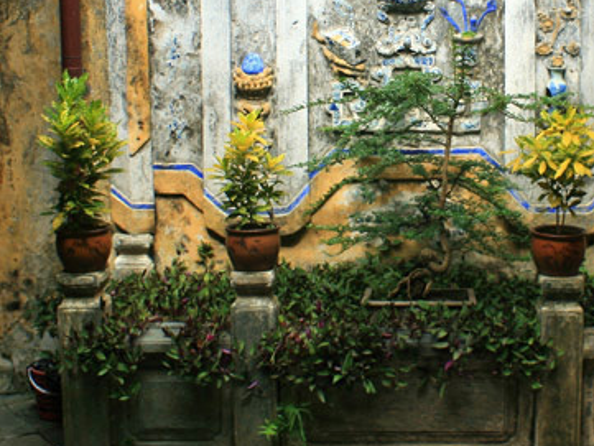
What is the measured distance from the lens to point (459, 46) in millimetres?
5186

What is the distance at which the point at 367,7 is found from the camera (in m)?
5.24

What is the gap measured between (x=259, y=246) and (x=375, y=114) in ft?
3.26

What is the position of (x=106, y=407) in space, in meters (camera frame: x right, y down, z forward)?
(-1.01, 0.97, 4.90)

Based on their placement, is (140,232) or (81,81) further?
(140,232)

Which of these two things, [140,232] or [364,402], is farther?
[140,232]

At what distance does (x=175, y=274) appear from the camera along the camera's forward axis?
5566 mm

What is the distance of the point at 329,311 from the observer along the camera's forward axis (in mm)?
4851

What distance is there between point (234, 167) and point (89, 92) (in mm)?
1411

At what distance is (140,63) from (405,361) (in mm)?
2567

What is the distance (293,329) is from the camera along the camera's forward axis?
4681mm

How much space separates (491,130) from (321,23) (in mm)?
1312

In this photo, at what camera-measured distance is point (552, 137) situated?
4.45 metres

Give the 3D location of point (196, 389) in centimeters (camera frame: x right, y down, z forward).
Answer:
(-53, 89, 488)

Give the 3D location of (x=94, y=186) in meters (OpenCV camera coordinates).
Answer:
(-1.18, -0.24, 5.13)

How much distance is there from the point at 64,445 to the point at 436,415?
2083 mm

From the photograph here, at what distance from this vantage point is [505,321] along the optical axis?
15.2 ft

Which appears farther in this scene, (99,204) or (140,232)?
(140,232)

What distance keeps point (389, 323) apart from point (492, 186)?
3.33ft

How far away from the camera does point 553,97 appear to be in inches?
199

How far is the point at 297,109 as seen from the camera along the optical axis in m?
5.21
